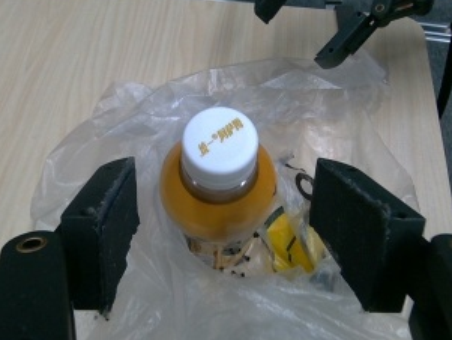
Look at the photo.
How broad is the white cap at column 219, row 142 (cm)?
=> 2.9cm.
